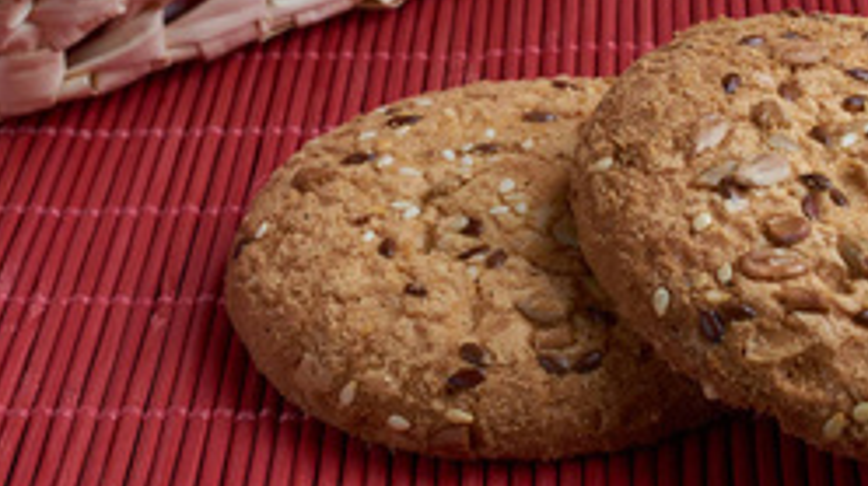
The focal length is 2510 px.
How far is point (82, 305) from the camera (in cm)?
35.8
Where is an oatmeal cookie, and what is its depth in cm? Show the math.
Position in the image: (446, 284)
Endpoints: (274, 176), (680, 428)
Size in pixels = sqrt((680 - 274)**2 + (428 - 176)**2) = 478 px
Physical size ~ 6.3 cm
Distance from the camera = focal length * physical size / size in pixels = 2510 * 6.3 / 478 = 33.1 cm
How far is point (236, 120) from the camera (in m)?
0.39
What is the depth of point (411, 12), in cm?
42.0
